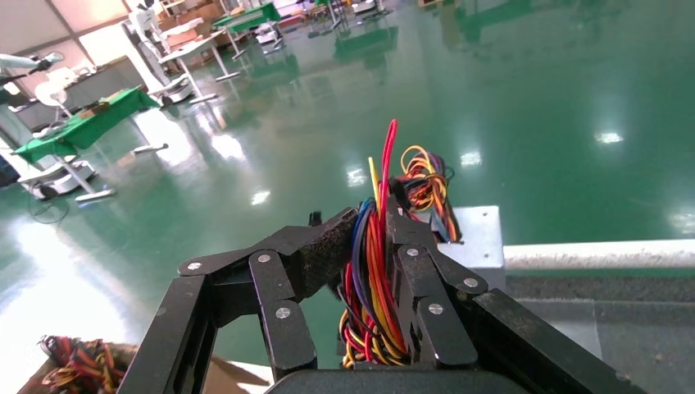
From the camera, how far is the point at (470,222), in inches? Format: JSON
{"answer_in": 13.5}
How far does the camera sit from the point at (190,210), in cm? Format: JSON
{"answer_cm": 269.8}
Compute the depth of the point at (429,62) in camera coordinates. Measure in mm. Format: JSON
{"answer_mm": 3671}
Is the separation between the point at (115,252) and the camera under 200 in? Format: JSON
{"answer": true}
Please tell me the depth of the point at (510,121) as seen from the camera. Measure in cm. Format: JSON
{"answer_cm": 238.7}
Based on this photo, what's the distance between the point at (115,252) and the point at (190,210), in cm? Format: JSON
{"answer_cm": 56.8}
